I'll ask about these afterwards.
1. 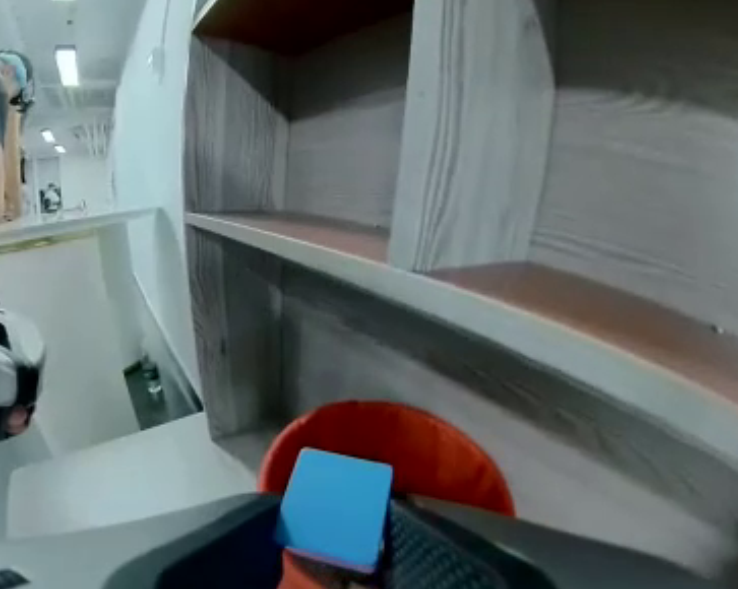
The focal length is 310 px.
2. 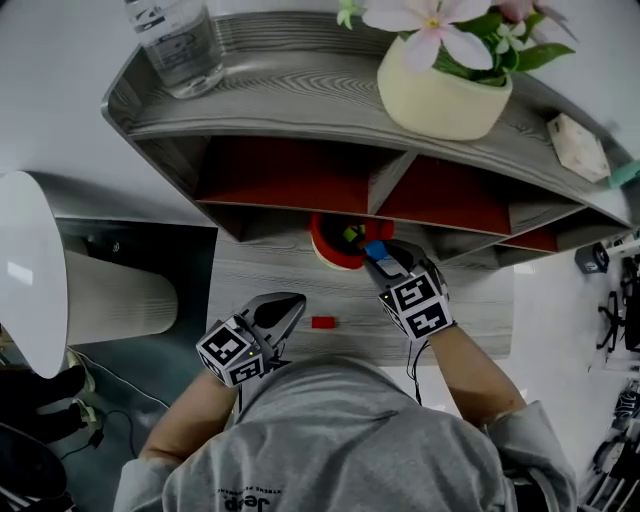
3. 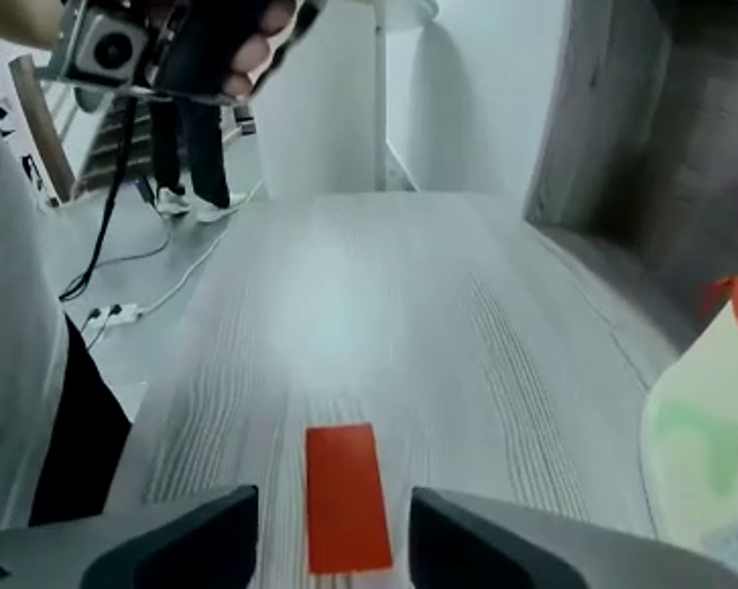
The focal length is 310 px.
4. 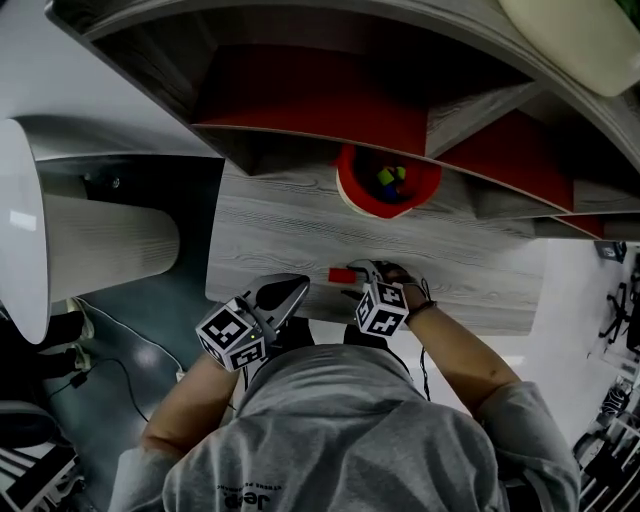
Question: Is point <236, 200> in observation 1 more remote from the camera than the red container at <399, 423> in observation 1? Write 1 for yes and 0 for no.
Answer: 1

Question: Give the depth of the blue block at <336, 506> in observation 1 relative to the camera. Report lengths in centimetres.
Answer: Around 8.1 centimeters.

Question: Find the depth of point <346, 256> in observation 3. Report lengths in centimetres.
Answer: 26.1 centimeters.

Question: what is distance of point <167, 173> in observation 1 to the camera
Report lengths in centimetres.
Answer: The depth is 89.9 centimeters.

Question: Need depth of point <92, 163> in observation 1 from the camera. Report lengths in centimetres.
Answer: Roughly 345.9 centimeters from the viewpoint.

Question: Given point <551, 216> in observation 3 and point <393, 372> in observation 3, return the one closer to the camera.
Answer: Closer: point <393, 372> in observation 3

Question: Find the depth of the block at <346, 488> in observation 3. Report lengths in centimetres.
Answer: The depth is 10.7 centimeters.

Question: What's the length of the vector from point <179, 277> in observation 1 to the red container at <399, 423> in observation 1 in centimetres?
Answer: Best guess: 95.7 centimeters.

